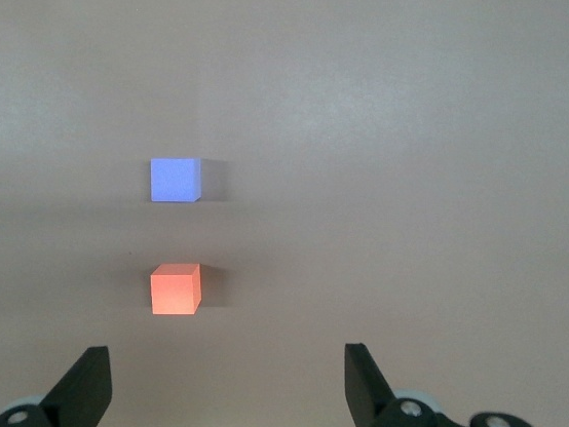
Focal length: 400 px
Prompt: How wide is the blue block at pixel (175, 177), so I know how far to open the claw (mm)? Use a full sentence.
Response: The blue block at pixel (175, 177) is roughly 68 millimetres across.

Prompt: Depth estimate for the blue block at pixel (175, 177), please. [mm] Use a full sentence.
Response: The distance from the camera to the blue block at pixel (175, 177) is 550 millimetres.

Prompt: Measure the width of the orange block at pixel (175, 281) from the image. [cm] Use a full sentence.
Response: A gripper closing on the orange block at pixel (175, 281) needs an opening of about 7.2 centimetres.

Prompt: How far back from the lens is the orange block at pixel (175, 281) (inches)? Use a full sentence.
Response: The depth of the orange block at pixel (175, 281) is 22.7 inches.

